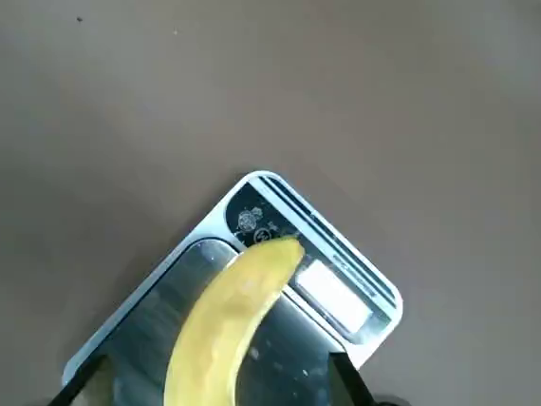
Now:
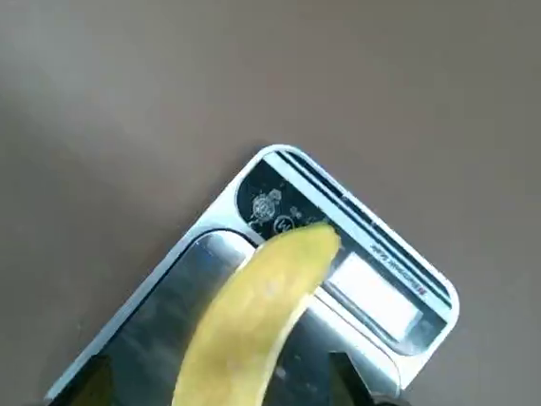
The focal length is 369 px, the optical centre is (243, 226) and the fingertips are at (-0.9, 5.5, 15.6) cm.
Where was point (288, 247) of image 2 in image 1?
[262, 254]
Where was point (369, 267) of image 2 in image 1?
[330, 272]
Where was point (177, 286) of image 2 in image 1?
[174, 282]
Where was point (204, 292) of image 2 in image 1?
[195, 287]
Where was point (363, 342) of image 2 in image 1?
[323, 334]
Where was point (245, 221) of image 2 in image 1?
[231, 231]
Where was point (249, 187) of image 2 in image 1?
[235, 205]
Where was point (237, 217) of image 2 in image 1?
[225, 228]
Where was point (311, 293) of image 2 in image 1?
[280, 291]
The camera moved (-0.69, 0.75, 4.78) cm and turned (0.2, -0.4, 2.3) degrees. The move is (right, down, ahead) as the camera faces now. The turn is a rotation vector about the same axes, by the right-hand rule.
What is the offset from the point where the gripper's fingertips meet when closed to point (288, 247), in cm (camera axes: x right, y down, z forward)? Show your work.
In image 1: (262, 254)
Lens distortion: small
With the camera's turn undone = (262, 254) rotated by (-0.2, 0.4, -2.3) degrees = (266, 254)
Disparity in x = 266 - 288 = -22 px
Pixels from centre = 266 - 243 = 23 px
Depth = (focal length * move right - pixels from centre * move ahead) / disparity = (369 * (-0.69) - 23 * 4.78) / (-22) = (-254.61 - 109.94) / (-22) = -364.55 / (-22) = 16.6 cm
Right of the camera = (x - centre x) * depth / focal length = (288 - 243) * 16.6 / 369 = 2.0 cm
Down from the camera = (y - centre y) * depth / focal length = (247 - 226) * 16.6 / 369 = 0.9 cm
From the fingertips = (right, down, depth) - fingertips = (2.0, 0.9, 16.6) - (-0.9, 5.5, 15.6) = (2.9, -4.6, 1.0) cm
Between the fingers? no
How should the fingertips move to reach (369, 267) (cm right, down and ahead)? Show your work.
In image 1: (330, 272)
Lens distortion: small
With the camera's turn undone = (330, 272) rotated by (-0.2, 0.4, -2.3) degrees = (335, 270)
Disparity in x = 335 - 369 = -34 px
Pixels from centre = 335 - 243 = 92 px
Depth = (focal length * move right - pixels from centre * move ahead) / disparity = (369 * (-0.69) - 92 * 4.78) / (-34) = (-254.61 - 439.76) / (-34) = -694.37 / (-34) = 20.4 cm
Right of the camera = (x - centre x) * depth / focal length = (369 - 243) * 20.4 / 369 = 7.0 cm
Down from the camera = (y - centre y) * depth / focal length = (267 - 226) * 20.4 / 369 = 2.3 cm
From the fingertips = (right, down, depth) - fingertips = (7.0, 2.3, 20.4) - (-0.9, 5.5, 15.6) = (7.9, -3.2, 4.8) cm
Between the fingers? no
